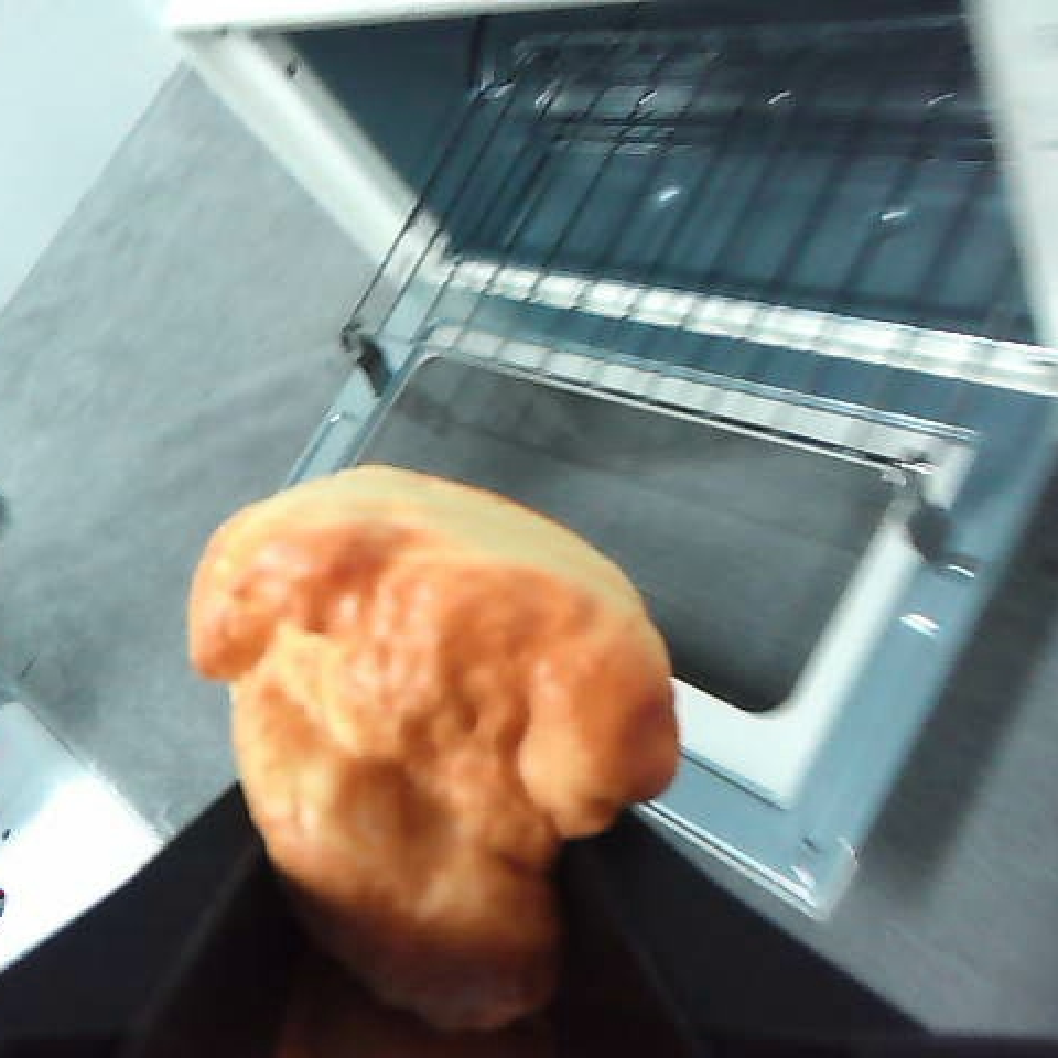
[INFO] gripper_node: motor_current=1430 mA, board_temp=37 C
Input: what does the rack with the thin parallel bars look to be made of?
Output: It looks like it's made of metal wire.
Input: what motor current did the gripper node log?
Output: 1430 mA
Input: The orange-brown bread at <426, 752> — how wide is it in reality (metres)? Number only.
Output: 0.040
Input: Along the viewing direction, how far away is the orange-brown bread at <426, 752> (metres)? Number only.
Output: 0.084
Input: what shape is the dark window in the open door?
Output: Rectangle with rounded corners
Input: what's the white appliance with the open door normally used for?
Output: It's normally used for baking, toasting or heating food.
